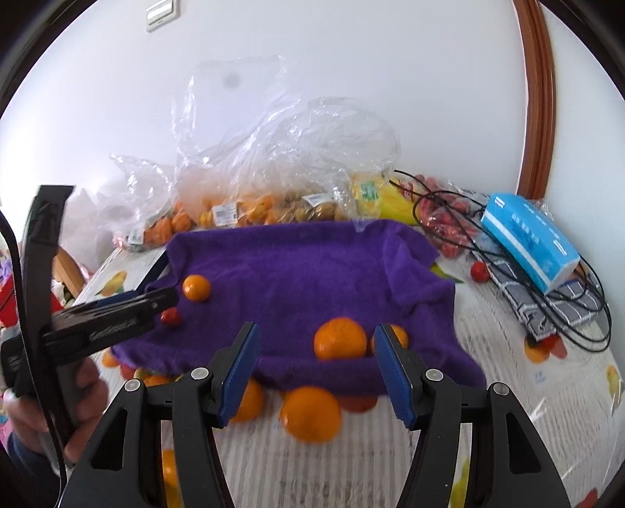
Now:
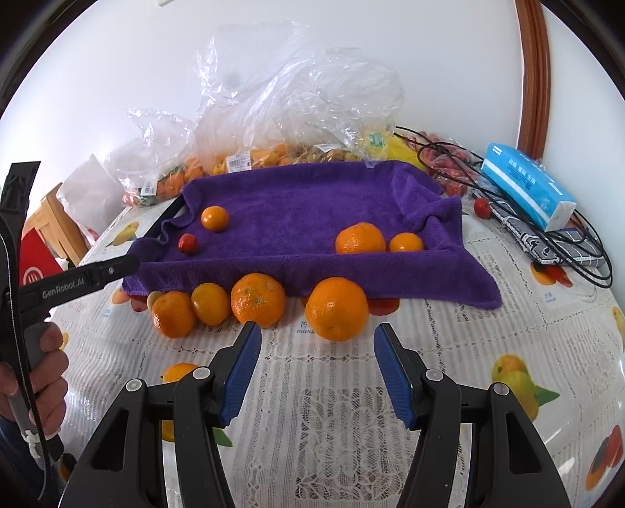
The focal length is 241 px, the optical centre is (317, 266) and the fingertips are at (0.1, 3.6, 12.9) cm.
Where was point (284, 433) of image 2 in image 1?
out of view
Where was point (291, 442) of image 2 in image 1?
out of view
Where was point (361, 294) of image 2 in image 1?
[335, 404]
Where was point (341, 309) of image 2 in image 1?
[314, 421]
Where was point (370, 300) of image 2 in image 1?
[346, 402]
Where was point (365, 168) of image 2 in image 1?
[355, 232]
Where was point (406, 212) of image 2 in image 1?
[395, 291]
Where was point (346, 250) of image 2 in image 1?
[325, 352]
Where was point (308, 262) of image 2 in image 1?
[284, 367]
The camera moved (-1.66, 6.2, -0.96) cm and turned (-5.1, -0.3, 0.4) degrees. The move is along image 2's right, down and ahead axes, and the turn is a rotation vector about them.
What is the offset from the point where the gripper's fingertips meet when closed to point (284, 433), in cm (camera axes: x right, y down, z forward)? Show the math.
Match in image 1: out of view, so can't triangulate
Estimated depth ~ 12.0 cm
Right of the camera ~ -2.0 cm
Down from the camera ~ 10.2 cm
Offset = (right, down, depth) - fingertips = (-2.0, 10.2, 12.0) - (0.1, 3.6, 12.9) = (-2.1, 6.6, -0.9) cm
Between the fingers? no
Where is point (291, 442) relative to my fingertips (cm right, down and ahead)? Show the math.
Match in image 1: out of view, so can't triangulate
Estimated depth ~ 11.5 cm
Right of the camera ~ -1.5 cm
Down from the camera ~ 10.5 cm
Offset = (right, down, depth) - fingertips = (-1.5, 10.5, 11.5) - (0.1, 3.6, 12.9) = (-1.6, 6.9, -1.4) cm
Between the fingers? no
